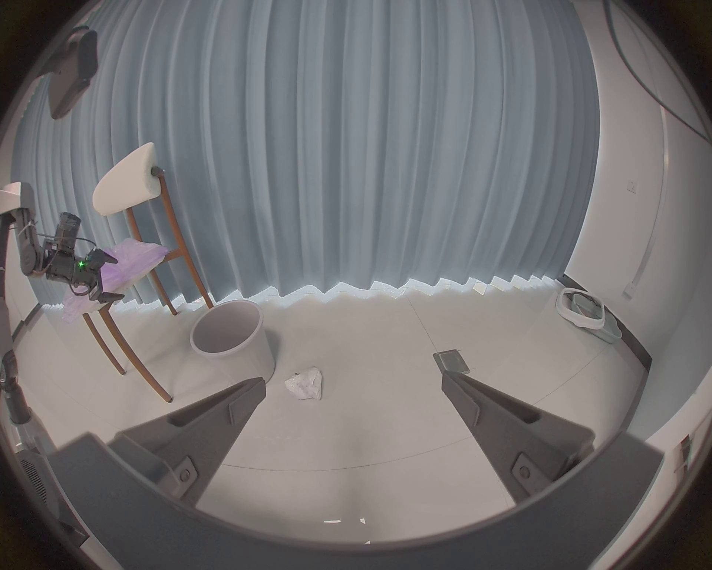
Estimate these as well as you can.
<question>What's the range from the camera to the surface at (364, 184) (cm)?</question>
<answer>About 71.7 cm from the camera.</answer>
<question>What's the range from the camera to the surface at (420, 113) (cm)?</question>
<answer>About 55.6 cm from the camera.</answer>
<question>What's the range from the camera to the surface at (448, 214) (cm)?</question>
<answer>About 82.3 cm from the camera.</answer>
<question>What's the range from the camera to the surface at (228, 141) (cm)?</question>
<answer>About 54.7 cm from the camera.</answer>
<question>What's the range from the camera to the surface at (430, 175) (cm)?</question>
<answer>About 73.3 cm from the camera.</answer>
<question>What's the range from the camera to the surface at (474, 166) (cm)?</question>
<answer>About 69.4 cm from the camera.</answer>
